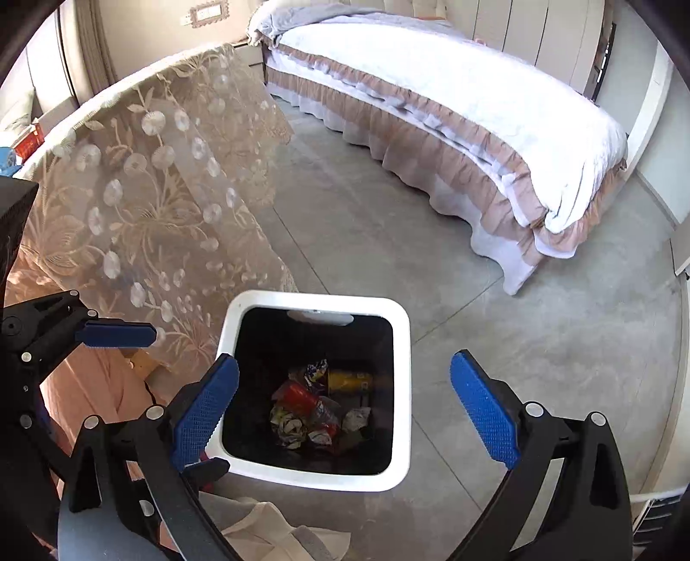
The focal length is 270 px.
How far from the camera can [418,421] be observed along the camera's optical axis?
0.481m

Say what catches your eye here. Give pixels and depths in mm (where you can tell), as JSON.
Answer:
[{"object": "made bed", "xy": [475, 99], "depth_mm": 422}, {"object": "bin", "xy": [401, 389], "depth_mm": 242}, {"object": "lace-draped tabletop", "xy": [142, 186]}]

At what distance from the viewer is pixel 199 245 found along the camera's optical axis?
0.284 meters

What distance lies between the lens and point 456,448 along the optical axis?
17.44 inches

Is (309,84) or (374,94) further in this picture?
(309,84)

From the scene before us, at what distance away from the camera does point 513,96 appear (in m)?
0.353

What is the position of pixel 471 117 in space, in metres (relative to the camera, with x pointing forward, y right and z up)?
(0.452, 0.279, 0.366)

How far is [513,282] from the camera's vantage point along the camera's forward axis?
1.855ft

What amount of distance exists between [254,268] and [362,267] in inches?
13.61

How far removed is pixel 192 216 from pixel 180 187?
0.039 metres

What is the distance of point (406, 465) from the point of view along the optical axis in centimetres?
20.0

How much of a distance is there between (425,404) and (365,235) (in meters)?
0.464

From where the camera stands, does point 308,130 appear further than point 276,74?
No

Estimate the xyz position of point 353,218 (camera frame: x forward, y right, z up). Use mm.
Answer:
(764, 28, 193)

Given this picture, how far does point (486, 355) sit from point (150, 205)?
0.672 meters

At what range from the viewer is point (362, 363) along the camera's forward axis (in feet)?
1.538

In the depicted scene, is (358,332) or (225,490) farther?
(225,490)

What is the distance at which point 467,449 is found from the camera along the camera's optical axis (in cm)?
43.9
